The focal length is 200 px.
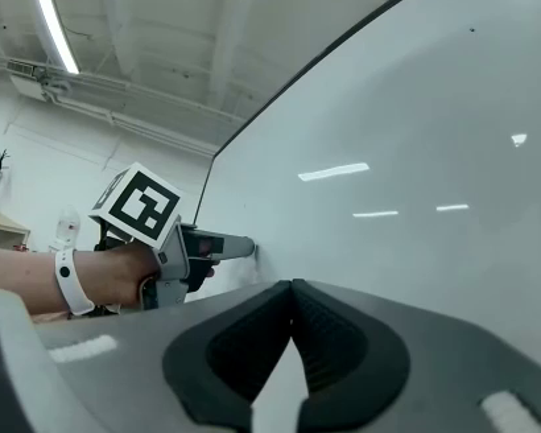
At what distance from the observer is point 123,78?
235.5cm

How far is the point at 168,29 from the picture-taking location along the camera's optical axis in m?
1.739

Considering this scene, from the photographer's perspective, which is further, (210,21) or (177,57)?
(177,57)

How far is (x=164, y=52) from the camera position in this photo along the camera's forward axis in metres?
2.081

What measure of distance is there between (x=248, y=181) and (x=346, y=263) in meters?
0.275

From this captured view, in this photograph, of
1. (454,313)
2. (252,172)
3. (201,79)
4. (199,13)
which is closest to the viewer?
(454,313)

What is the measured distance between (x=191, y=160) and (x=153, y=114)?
993mm

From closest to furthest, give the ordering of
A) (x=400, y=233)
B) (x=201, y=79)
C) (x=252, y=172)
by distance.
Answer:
(x=400, y=233)
(x=252, y=172)
(x=201, y=79)

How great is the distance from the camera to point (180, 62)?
2.243 m

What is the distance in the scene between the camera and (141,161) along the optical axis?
106.76 inches

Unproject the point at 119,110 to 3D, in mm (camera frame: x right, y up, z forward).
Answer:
(-2449, 1561, 2486)

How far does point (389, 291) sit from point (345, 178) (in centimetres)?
10.9

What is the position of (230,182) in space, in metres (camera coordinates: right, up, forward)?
(-0.100, 0.081, 0.485)

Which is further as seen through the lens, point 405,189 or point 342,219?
point 342,219

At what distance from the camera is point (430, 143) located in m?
0.115

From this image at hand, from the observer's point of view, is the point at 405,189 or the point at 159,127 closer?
the point at 405,189

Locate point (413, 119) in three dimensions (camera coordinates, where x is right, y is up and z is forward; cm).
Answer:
(12.0, 7.8, 12.9)

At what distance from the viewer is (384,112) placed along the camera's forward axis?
0.155 meters

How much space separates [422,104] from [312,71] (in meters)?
0.246

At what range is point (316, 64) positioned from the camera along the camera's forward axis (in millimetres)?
287

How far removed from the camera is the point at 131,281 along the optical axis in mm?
190

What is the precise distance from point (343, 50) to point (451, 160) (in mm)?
251

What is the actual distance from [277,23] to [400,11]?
7.807 feet
